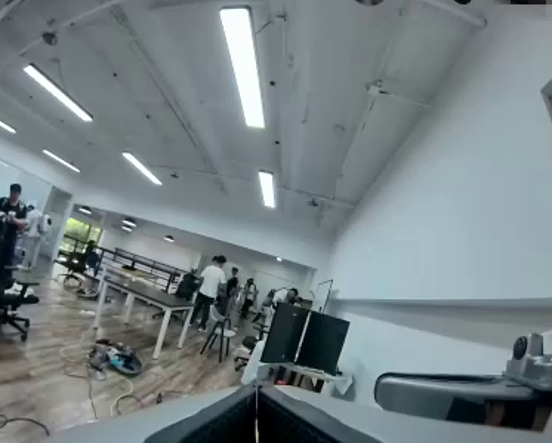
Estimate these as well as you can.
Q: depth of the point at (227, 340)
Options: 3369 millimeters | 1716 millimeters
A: 3369 millimeters
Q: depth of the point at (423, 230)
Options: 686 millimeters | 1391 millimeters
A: 1391 millimeters
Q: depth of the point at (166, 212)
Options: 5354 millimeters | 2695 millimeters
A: 5354 millimeters
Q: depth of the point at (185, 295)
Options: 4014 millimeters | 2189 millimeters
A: 4014 millimeters
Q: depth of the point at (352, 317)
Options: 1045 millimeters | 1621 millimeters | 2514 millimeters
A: 2514 millimeters
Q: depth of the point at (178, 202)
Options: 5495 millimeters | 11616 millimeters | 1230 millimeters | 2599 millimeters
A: 5495 millimeters
